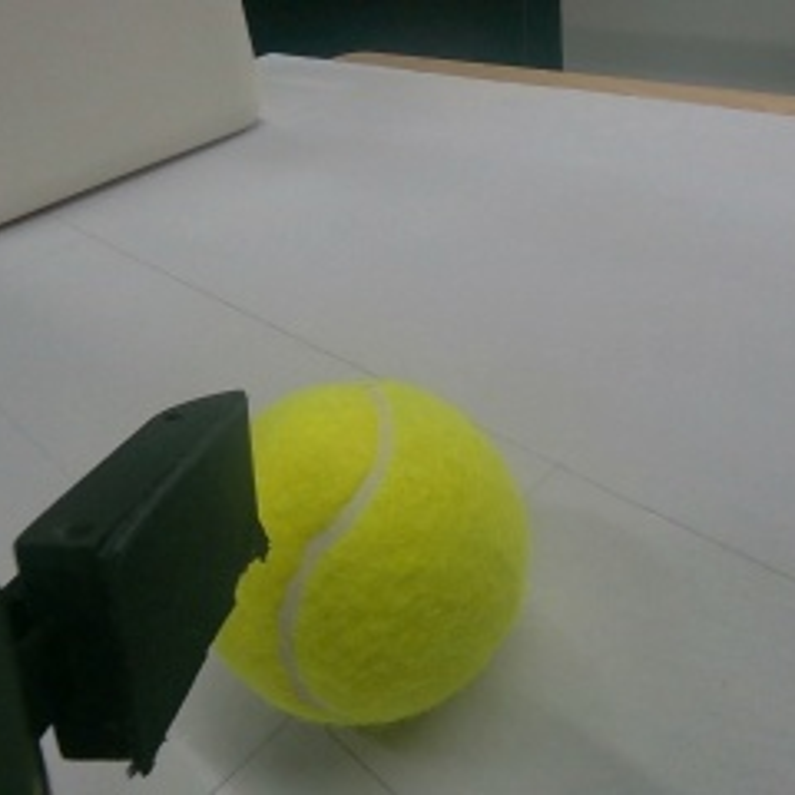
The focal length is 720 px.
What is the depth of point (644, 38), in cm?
173.0
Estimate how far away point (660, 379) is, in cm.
23.2
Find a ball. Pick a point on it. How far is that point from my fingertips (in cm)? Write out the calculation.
Where the fingertips would meet: at (526, 438), depth ≈ 11.2 cm
Ball: at (372, 548), depth ≈ 11.8 cm
Forward = object depth - fingertip depth = 11.8 - 11.2 = 0.6 cm
Right of the fingertips ≈ -2.5 cm
Down from the fingertips ≈ 1.8 cm
Straight-line distance = sqrt(forward^2 + right^2 + down^2) = sqrt(0.6^2 + (-2.5)^2 + 1.8^2) = 3.1 cm
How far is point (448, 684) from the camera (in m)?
0.130
